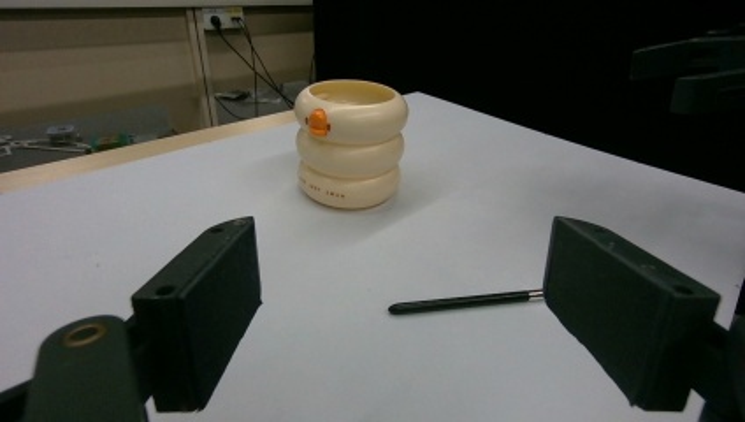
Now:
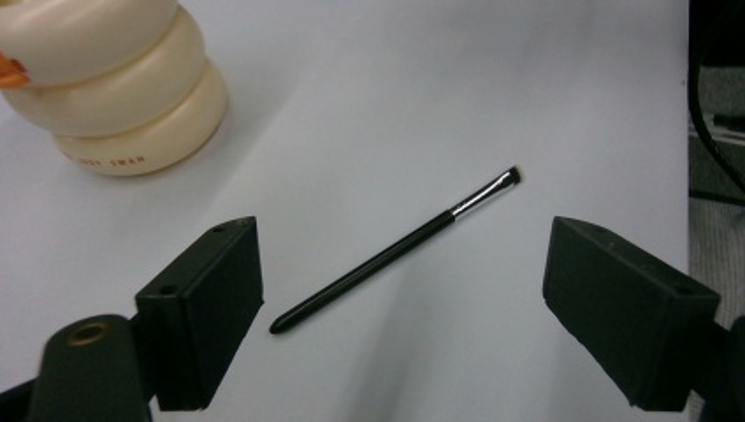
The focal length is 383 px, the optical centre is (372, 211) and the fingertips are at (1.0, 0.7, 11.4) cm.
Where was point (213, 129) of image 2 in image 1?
[383, 200]
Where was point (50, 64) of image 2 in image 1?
[339, 131]
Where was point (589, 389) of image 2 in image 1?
out of view
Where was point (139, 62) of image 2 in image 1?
[370, 146]
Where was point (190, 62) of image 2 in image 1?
[391, 159]
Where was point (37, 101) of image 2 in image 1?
[318, 147]
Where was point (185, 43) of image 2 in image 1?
[394, 148]
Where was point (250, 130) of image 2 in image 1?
[405, 209]
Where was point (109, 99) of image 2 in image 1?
[346, 158]
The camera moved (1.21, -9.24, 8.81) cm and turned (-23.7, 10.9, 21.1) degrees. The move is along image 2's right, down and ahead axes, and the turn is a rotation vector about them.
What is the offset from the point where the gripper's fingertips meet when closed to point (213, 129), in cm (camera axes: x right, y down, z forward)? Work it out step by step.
Match in image 1: (383, 200)
Lens distortion: small
Corrected for the turn = (383, 200) rotated by (23.7, -10.9, -21.1) degrees = (270, 42)
Parallax in y = 42 - 129 = -87 px
Pixels from centre = 42 - 211 = -169 px
Depth = (focal length * move down - pixels from centre * move ahead) / parallax = (383 * (-9.24) - (-169) * 8.81) / (-87) = (-3538.92 - (-1488.89)) / (-87) = -2050.03 / (-87) = 23.6 cm
Right of the camera = (x - centre x) * depth / focal length = (213 - 372) * 23.6 / 383 = -9.8 cm
Down from the camera = (y - centre y) * depth / focal length = (129 - 211) * 23.6 / 383 = -5.1 cm
From the fingertips = (right, down, depth) - fingertips = (-9.8, -5.1, 23.6) - (1.0, 0.7, 11.4) = (-10.8, -5.8, 12.2) cm
If I closed now, would that point be between the fingertips? no
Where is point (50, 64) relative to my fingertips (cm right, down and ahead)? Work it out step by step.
Match in image 1: (339, 131)
Lens distortion: small
Corrected for the turn = (339, 131) rotated by (23.7, -10.9, -21.1) degrees = (182, -28)
Parallax in x = 182 - 50 = 132 px
Pixels from centre = 182 - 372 = -190 px
Depth = (focal length * move right - pixels from centre * move ahead) / parallax = (383 * 1.21 - (-190) * 8.81) / 132 = (463.43 - (-1673.9)) / 132 = 2137.33 / 132 = 16.2 cm
Right of the camera ~ -13.8 cm
Down from the camera ~ -6.3 cm
From the fingertips = (right, down, depth) - fingertips = (-13.8, -6.3, 16.2) - (1.0, 0.7, 11.4) = (-14.8, -7.0, 4.8) cm
If I closed now, would that point be between the fingertips? no
